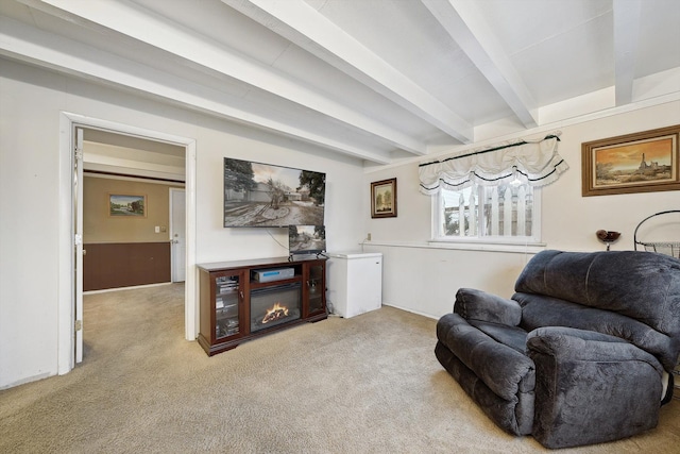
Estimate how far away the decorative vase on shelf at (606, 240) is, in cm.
217.4
